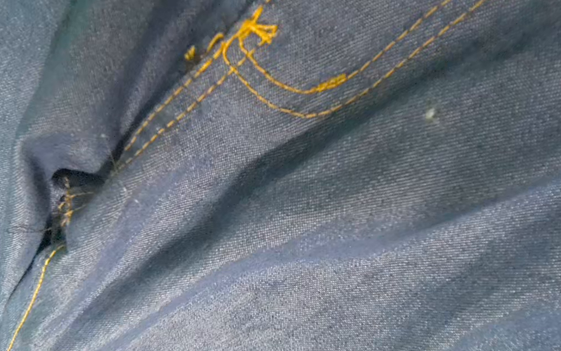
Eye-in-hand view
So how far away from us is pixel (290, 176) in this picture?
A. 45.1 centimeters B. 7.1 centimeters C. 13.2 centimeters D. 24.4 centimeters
C

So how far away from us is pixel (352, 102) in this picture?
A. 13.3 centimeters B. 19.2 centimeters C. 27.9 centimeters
A

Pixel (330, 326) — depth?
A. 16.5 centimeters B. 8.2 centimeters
A

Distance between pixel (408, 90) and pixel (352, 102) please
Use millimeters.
17 millimeters

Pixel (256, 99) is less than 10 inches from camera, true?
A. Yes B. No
A

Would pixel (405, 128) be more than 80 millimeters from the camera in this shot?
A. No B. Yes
B

